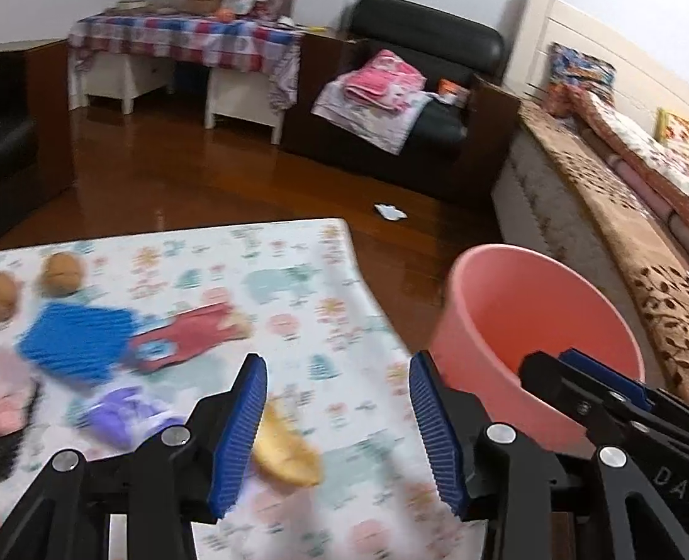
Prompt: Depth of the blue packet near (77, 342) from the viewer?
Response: 20.2 cm.

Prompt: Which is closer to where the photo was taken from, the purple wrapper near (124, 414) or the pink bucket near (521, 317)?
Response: The purple wrapper.

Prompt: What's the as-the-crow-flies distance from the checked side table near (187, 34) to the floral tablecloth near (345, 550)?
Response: 182.3 cm.

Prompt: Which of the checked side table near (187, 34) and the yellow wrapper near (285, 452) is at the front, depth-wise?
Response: The yellow wrapper.

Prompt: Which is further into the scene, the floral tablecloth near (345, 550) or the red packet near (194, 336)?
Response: The red packet.

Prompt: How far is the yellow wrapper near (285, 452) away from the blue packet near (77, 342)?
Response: 14.7 cm.

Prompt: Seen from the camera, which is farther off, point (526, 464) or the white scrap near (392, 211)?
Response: The white scrap near (392, 211).

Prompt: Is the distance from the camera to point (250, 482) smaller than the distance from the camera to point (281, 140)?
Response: Yes.

